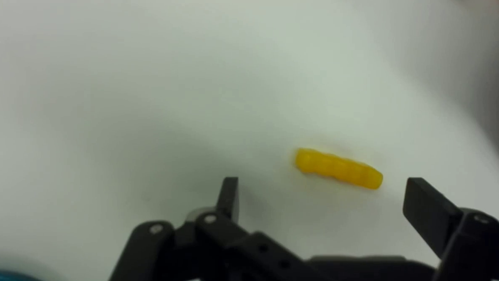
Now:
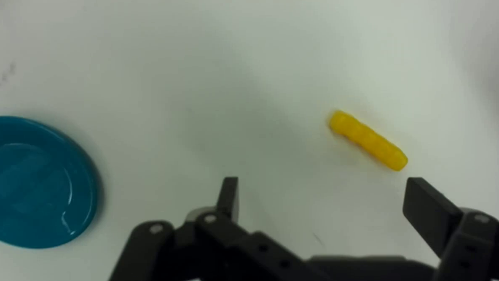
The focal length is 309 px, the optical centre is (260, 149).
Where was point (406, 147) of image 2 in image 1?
[376, 163]
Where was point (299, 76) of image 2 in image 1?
[251, 127]
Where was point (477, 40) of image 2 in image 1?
[408, 46]
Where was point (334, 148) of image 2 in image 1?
[308, 186]
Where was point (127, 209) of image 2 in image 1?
out of view
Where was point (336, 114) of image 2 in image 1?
[300, 153]
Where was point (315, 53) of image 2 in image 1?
[259, 101]
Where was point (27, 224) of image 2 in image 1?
out of view
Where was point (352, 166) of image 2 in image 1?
[331, 197]
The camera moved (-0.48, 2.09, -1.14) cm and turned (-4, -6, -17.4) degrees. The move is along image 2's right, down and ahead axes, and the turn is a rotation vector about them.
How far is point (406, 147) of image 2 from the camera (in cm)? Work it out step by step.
In image 1: (376, 163)
Lens distortion: small
Without the rotation = (376, 163) rotated by (4, 6, 17.4) degrees = (407, 182)
Disparity in y = 182 − 147 = 35 px
Pixels from centre = 182 − 149 = 33 px
Depth = (focal length × move down − pixels from centre × move ahead) ÷ disparity = (309 × 2.09 − 33 × (-1.14)) ÷ 35 = (645.81 − (-37.62)) ÷ 35 = 683.43 ÷ 35 = 19.5 cm
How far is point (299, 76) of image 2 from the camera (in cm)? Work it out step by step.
In image 1: (251, 127)
Lens distortion: small
Without the rotation = (251, 127) rotated by (4, 6, 17.4) degrees = (293, 109)
Disparity in y = 109 − 76 = 33 px
Pixels from centre = 109 − 149 = -40 px
Depth = (focal length × move down − pixels from centre × move ahead) ÷ disparity = (309 × 2.09 − (-40) × (-1.14)) ÷ 33 = (645.81 − 45.6) ÷ 33 = 600.21 ÷ 33 = 18.2 cm
